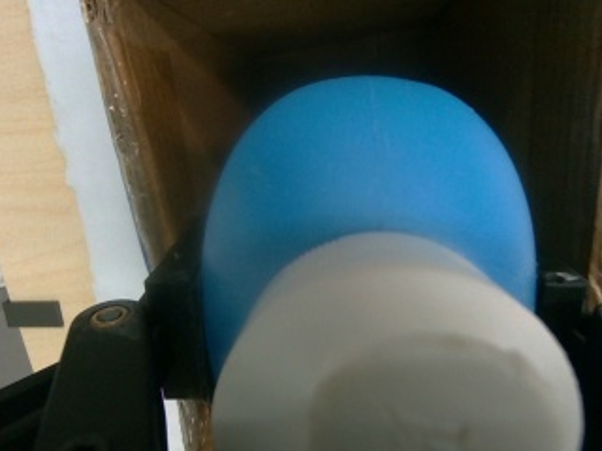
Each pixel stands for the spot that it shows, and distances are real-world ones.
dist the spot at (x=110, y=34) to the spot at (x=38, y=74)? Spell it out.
Twenty-three centimetres
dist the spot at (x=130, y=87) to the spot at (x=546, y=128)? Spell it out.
Nine centimetres
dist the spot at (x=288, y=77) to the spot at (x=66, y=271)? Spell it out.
Twenty-one centimetres
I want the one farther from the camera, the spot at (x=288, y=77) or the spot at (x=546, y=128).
The spot at (x=288, y=77)
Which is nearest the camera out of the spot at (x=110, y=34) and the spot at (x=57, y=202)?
The spot at (x=110, y=34)
